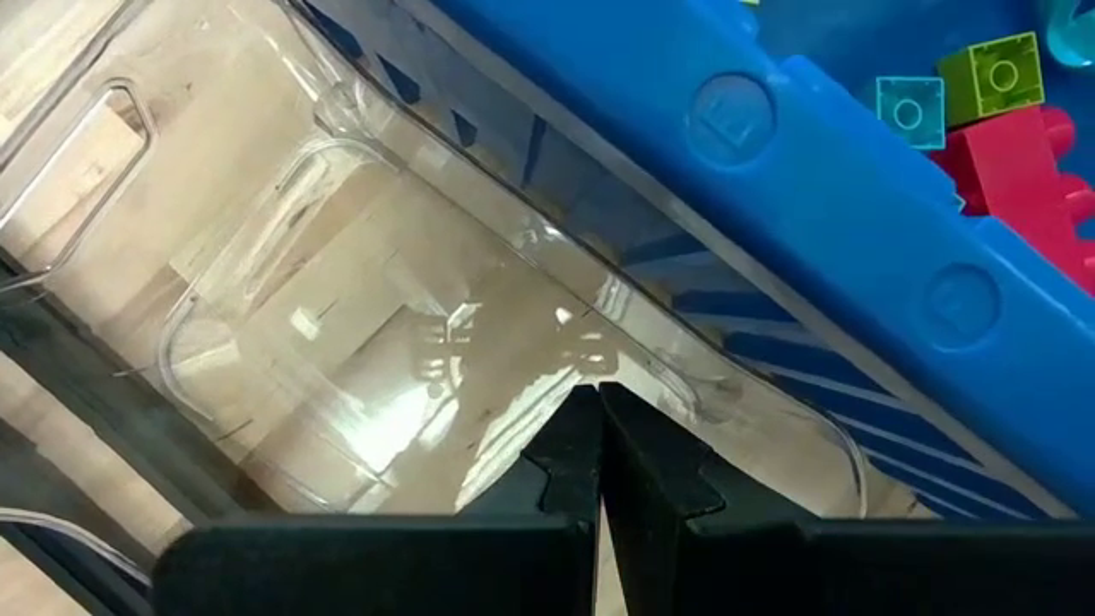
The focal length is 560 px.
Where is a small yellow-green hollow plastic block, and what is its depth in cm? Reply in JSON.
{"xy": [989, 74], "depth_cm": 24.2}
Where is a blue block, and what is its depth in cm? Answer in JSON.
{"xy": [911, 96], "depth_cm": 24.0}
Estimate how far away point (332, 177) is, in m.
0.25
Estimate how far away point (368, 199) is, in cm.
25.2
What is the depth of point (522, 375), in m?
0.26
